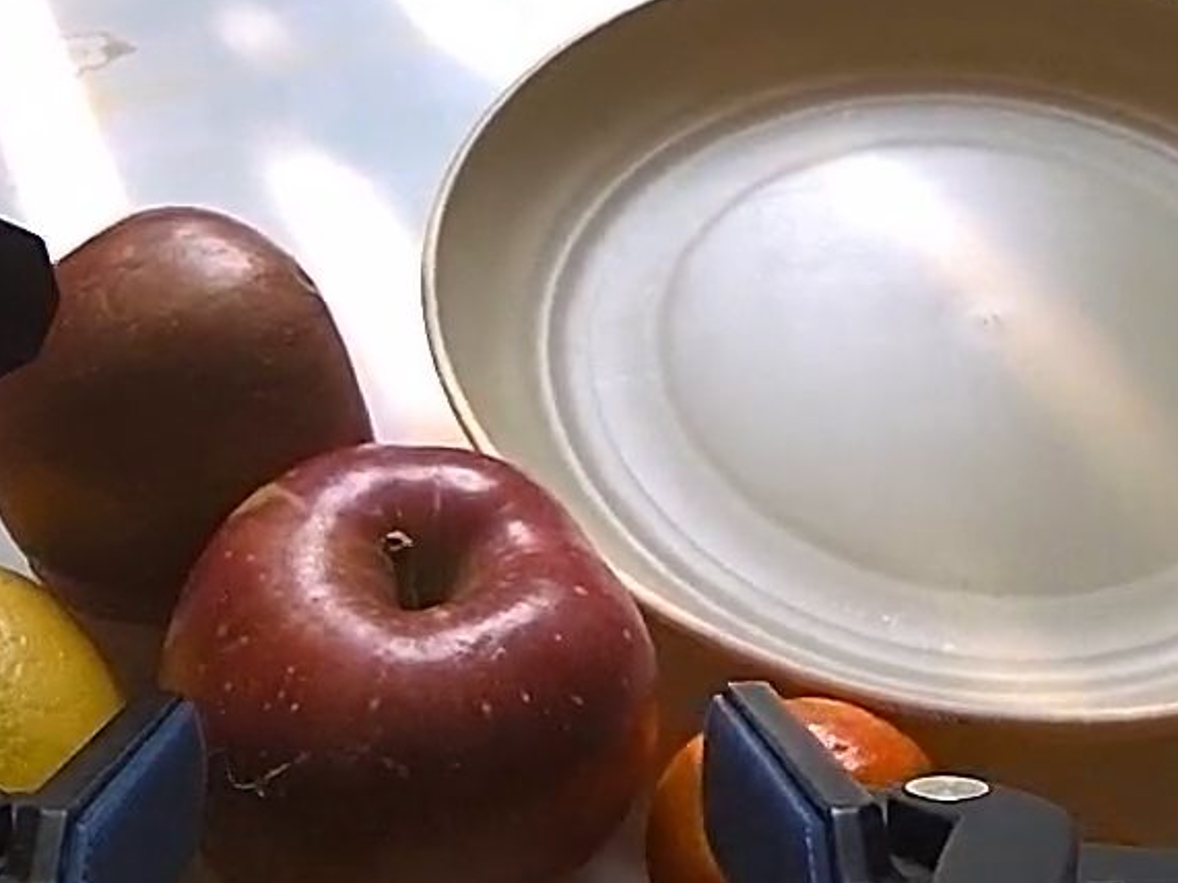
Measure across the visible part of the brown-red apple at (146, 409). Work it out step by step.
Real size: about 5.6 cm
Endpoints: (7, 530), (304, 274)
Size in the image = sqrt((304 - 7)^2 + (530 - 274)^2) = 392 px
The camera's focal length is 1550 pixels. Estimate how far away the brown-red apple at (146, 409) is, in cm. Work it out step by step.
Depth = focal length * real size / size in the image = 1550 * 5.6 / 392 = 22.1 cm
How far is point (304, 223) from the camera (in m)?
0.32
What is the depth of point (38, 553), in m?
0.21
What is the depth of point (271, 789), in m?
0.14
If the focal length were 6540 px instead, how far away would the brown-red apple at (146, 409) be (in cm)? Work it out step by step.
Depth = focal length * real size / size in the image = 6540 * 5.6 / 392 = 93.4 cm
